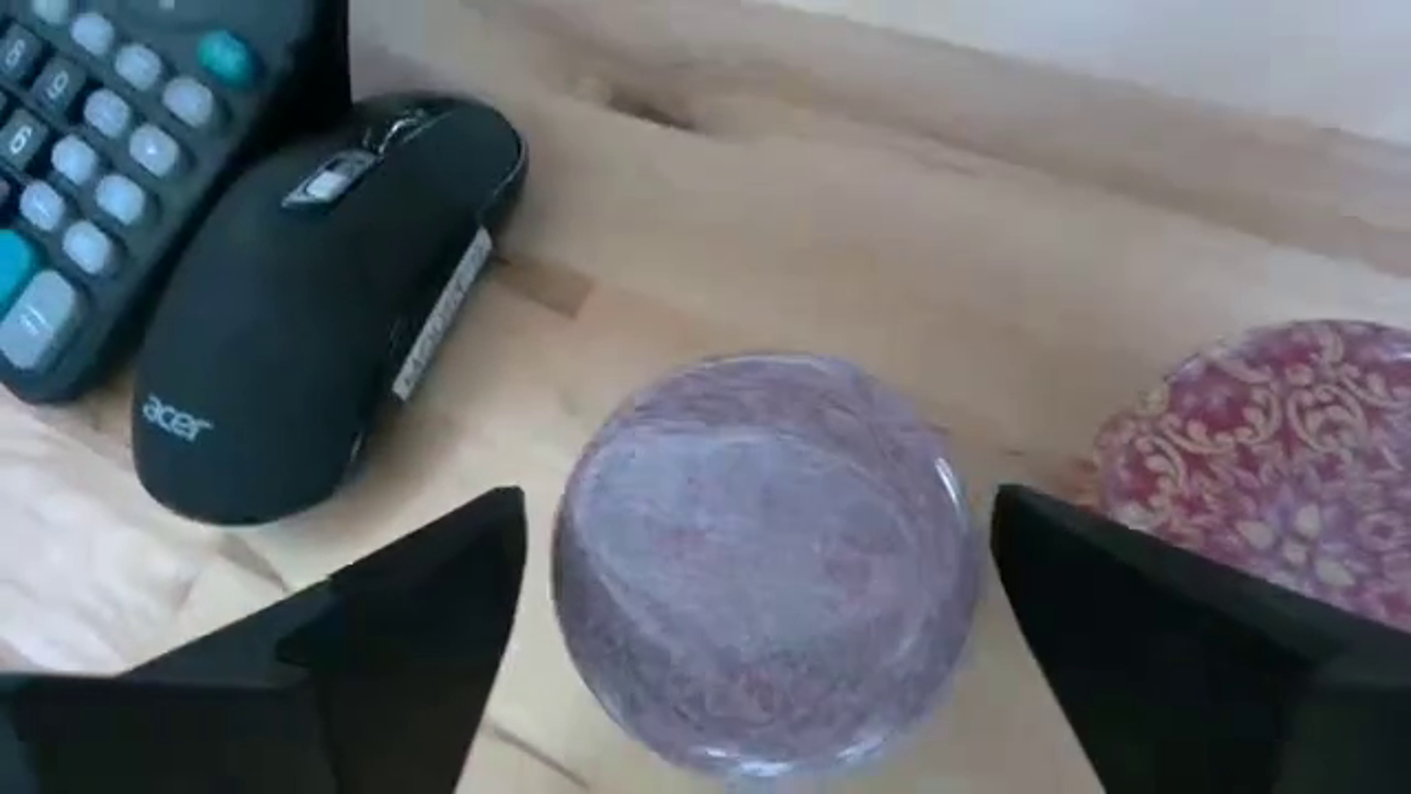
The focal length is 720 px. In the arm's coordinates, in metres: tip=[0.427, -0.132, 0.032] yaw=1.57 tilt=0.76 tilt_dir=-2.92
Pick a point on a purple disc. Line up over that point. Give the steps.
Purple disc: at (759, 550)
Where the gripper would land: (769, 520)
Error right in the picture ≈ 0.000 m
Error up in the picture ≈ -0.006 m
Picture right, in the arm's axes = (cos(yaw), sin(yaw)) = (cos(1.57), sin(1.57)) = (0.001, 1.000)
Picture up, in the arm's axes = (-sin(yaw), cos(yaw)) = (-1.000, 0.001)
Move = error right × picture right + error up × picture up = 0.000 × (0.001, 1.000) + (-0.006) × (-1.000, 0.001) = (0.006, 0.000) m
Target = tip + move = (0.427, -0.132) + (0.006, 0.000) = (0.433, -0.132) m
Length of the move = √(0.006² + 0.000²) = 0.006 m
Lined up already (within 0.02 m)? 0.006 < 0.02, so yes
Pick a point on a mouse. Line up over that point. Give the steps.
Mouse: at (309, 287)
Where the gripper would land: (769, 520)
Error right in the picture ≈ -0.096 m
Error up in the picture ≈ 0.055 m
Picture right, in the arm's axes = (cos(yaw), sin(yaw)) = (cos(1.57), sin(1.57)) = (0.001, 1.000)
Picture up, in the arm's axes = (-sin(yaw), cos(yaw)) = (-1.000, 0.001)
Move = error right × picture right + error up × picture up = -0.096 × (0.001, 1.000) + 0.055 × (-1.000, 0.001) = (-0.055, -0.096) m
Target = tip + move = (0.427, -0.132) + (-0.055, -0.096) = (0.372, -0.228) m
Length of the move = √((-0.055)² + (-0.096)²) = 0.111 m
Lined up already (within 0.02 m)? 0.111 ≥ 0.02, so no
